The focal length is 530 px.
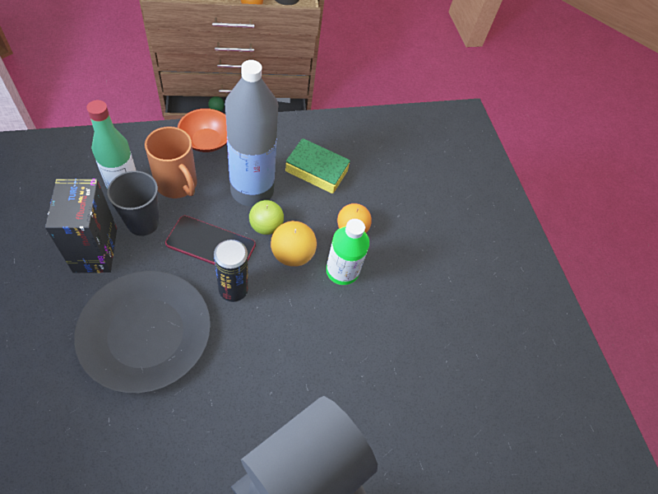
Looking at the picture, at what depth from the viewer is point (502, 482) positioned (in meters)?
0.854

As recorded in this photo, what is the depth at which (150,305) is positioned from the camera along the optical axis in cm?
93.2

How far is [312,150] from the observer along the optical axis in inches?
43.99

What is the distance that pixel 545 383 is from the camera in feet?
3.115

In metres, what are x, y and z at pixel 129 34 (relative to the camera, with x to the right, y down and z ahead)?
(-0.923, -0.980, 2.474)

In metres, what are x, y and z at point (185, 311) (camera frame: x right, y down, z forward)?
(-0.249, 0.112, 0.929)

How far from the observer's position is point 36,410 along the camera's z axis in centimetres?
82.6

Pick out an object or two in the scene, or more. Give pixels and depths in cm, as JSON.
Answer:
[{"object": "box", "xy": [82, 225], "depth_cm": 83.2}, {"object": "sponge", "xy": [317, 165], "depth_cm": 109.7}, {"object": "bottle", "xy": [252, 137], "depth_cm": 89.6}, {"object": "plate", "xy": [141, 332], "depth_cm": 90.6}]

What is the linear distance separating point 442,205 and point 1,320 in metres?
0.848

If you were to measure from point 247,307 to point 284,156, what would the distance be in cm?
35.8

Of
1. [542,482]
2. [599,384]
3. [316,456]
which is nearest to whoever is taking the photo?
[316,456]

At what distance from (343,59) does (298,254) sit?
1852mm

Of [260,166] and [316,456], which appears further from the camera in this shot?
[260,166]

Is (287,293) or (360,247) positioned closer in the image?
(360,247)

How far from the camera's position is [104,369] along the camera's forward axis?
0.857 meters

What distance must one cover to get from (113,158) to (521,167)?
1880 mm

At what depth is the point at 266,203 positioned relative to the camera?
100.4 centimetres

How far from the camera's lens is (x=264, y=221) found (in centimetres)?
99.1
